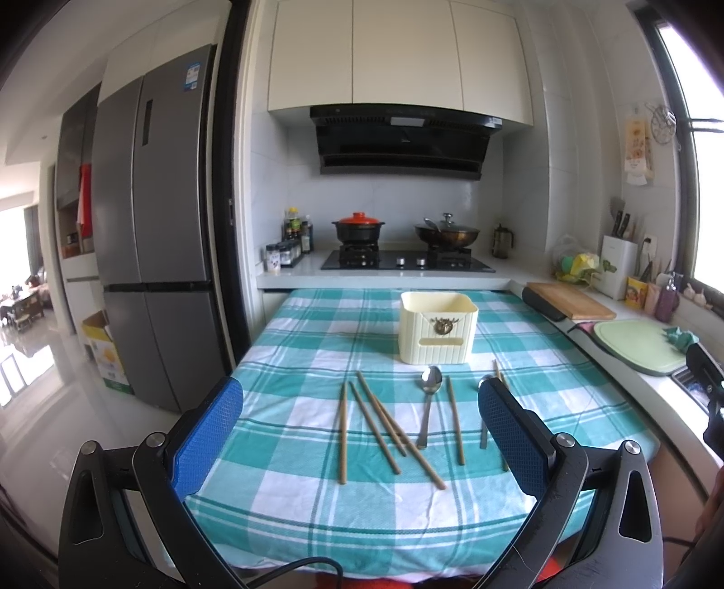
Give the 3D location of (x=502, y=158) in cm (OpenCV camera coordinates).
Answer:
(84.1, -84.0, 135.2)

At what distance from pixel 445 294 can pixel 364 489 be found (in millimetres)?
479

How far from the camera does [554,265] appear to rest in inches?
40.97

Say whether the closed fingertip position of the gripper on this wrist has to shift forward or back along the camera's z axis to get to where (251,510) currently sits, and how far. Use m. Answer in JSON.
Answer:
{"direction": "forward", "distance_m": 0.122}

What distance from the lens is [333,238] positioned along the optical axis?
1554 millimetres

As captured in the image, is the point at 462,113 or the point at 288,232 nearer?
the point at 462,113

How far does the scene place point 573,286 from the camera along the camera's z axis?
0.88m

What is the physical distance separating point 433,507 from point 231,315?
993 millimetres

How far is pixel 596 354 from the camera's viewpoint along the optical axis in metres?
0.50

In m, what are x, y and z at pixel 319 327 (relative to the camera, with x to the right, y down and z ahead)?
(-0.112, 0.073, 0.764)

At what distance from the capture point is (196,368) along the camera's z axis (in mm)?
1146

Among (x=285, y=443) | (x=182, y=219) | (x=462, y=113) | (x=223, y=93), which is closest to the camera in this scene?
(x=285, y=443)

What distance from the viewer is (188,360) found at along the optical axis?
1.14 m

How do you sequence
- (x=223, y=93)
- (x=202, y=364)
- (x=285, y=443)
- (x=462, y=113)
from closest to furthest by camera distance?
(x=285, y=443) < (x=223, y=93) < (x=462, y=113) < (x=202, y=364)

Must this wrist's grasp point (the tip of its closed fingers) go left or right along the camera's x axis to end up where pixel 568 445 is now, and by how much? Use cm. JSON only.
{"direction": "right", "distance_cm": 6.4}

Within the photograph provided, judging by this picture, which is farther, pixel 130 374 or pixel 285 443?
pixel 130 374

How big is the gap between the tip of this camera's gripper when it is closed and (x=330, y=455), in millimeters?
298

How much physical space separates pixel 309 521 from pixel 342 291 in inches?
32.68

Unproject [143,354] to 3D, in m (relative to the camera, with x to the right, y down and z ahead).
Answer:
(-1.159, 0.285, 1.151)

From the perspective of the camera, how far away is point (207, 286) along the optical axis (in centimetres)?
100.8

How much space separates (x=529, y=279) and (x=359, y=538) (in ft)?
3.62

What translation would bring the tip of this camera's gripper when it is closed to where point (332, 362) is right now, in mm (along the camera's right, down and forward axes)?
(-60, 100, 469)

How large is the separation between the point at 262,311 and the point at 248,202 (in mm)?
439

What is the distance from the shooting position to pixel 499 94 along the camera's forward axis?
0.92 m

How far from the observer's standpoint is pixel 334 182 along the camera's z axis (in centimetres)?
145.4

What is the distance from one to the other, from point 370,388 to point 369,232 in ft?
2.84
